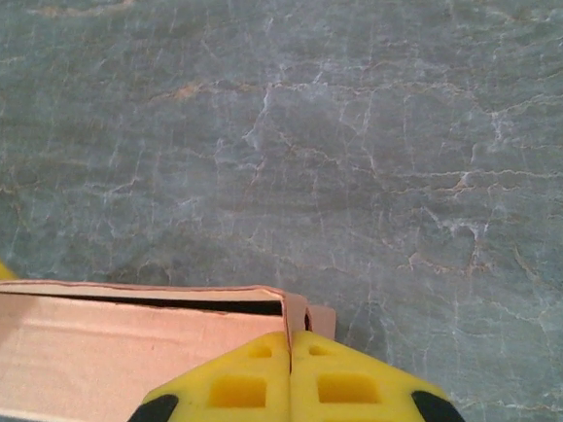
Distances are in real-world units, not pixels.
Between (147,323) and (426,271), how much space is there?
0.151 meters

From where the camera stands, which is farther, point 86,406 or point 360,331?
point 360,331

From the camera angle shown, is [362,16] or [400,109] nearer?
[400,109]

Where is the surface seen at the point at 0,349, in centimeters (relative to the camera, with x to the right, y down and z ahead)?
(-9.3, 4.6, 12.8)

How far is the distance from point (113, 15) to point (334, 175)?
234mm

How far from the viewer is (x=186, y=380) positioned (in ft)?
0.228

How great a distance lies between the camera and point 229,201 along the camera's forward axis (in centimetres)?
24.3

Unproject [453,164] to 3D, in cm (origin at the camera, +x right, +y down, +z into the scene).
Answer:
(10.2, -2.7, 22.3)

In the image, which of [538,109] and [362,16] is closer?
[538,109]

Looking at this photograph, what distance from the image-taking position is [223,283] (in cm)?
22.8

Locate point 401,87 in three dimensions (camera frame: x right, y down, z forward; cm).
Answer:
(7.8, -8.1, 24.4)

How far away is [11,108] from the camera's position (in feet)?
0.993

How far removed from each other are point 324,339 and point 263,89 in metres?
0.212

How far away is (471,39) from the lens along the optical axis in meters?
0.244

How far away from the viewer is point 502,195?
8.34 inches

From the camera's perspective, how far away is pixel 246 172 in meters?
0.247

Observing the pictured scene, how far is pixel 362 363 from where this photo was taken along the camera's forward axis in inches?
2.92

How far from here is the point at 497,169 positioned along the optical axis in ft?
0.711

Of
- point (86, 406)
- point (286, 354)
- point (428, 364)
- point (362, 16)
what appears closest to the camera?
point (286, 354)

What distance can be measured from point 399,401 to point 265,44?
263 mm

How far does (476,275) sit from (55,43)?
359mm

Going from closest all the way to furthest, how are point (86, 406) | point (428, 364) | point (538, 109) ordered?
point (86, 406) < point (428, 364) < point (538, 109)
